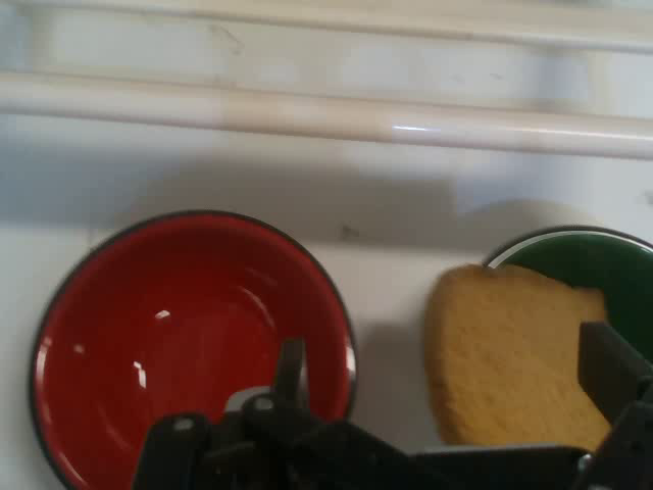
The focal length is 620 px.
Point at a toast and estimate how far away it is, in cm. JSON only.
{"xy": [510, 356], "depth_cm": 29.2}
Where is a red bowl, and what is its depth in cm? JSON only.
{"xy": [185, 337], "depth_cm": 35.5}
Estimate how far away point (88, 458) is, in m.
0.309
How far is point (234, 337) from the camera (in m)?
0.356
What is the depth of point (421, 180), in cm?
40.0
